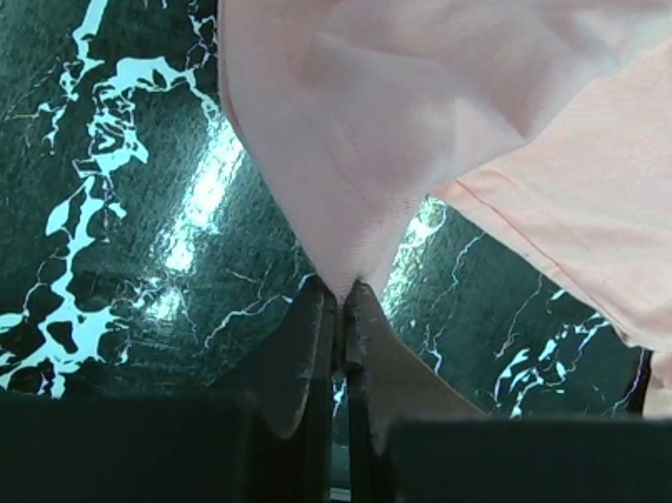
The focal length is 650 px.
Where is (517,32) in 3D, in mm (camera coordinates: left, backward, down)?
(-74, -257, -89)

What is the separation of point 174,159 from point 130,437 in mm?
243

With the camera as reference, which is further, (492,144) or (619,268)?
(619,268)

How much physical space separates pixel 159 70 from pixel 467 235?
16.8 cm

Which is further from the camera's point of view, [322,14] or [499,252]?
[499,252]

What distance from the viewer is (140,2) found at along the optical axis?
237 millimetres

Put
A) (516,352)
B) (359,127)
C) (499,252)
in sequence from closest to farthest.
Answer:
(359,127), (499,252), (516,352)

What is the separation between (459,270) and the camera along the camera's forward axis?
33.4 centimetres

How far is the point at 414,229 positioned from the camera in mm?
316

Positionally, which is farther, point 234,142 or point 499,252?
point 499,252

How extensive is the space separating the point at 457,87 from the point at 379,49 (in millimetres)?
34

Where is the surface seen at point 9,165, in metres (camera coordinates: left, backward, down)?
(0.125, -0.248, -0.033)

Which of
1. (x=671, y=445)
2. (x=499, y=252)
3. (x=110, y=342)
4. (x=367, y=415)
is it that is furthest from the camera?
(x=499, y=252)

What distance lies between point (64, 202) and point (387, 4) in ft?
0.494

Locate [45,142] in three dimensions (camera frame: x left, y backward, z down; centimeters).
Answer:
(11.1, -24.9, -4.2)

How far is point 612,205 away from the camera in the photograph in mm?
328

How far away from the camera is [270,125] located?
0.229 m

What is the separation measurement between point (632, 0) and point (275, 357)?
0.257 meters

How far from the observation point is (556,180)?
313mm

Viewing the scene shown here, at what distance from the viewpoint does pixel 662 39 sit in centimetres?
28.0

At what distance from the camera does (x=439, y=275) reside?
0.332 m

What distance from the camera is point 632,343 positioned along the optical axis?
15.31 inches
